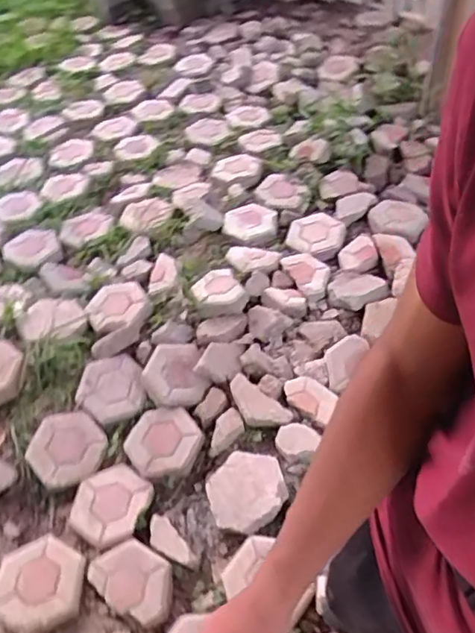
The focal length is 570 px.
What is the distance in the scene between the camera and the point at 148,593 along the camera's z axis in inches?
54.74

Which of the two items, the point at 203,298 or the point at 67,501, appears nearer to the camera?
the point at 67,501

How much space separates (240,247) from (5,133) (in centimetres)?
136.3

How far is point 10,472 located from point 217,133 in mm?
1750

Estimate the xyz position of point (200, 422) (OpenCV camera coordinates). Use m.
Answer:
(-0.103, 0.299, 1.624)

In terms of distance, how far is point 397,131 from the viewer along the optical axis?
2.544m

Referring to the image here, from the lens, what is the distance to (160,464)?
156.5 cm

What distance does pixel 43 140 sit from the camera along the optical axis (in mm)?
2612

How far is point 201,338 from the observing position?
178.1 centimetres

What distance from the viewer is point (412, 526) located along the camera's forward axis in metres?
0.487

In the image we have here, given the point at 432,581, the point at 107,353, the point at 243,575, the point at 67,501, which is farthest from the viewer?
the point at 107,353

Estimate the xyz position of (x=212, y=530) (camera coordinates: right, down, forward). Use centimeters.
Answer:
(-6.3, 54.9, 148.3)

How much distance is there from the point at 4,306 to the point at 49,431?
0.476m

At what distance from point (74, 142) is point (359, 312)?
156.3cm

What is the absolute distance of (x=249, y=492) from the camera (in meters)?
1.509

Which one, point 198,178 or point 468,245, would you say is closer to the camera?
point 468,245

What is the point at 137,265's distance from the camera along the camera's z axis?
202.5 cm

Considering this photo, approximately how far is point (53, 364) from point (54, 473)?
0.332 metres

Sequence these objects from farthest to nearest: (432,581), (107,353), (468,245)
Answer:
(107,353), (432,581), (468,245)

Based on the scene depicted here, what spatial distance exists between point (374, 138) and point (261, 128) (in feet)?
1.788

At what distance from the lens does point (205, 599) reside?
1.371 meters

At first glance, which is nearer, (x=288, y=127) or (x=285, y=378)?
(x=285, y=378)

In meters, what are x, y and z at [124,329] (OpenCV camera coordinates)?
(-0.355, 0.039, 1.793)
